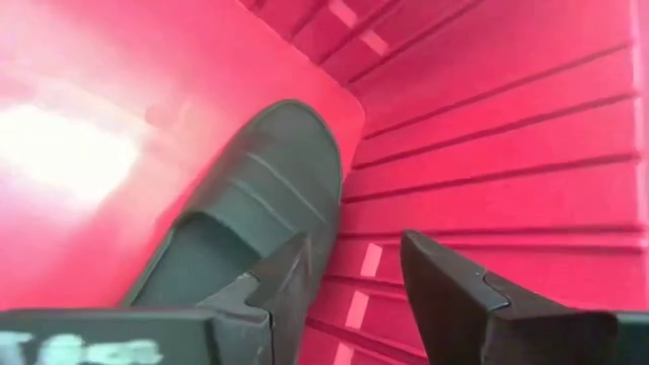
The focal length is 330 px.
Let me know whether pixel (314, 306) is farther from the camera than 0.5 metres.
[A] No
[B] Yes
[A] No

For pixel (533, 18) and pixel (208, 319), whose distance to the camera is larger?
[A] pixel (208, 319)
[B] pixel (533, 18)
[B] pixel (533, 18)

Let me know the depth of pixel (73, 102).
[A] 0.185 metres
[B] 0.096 metres
[A] 0.185 metres

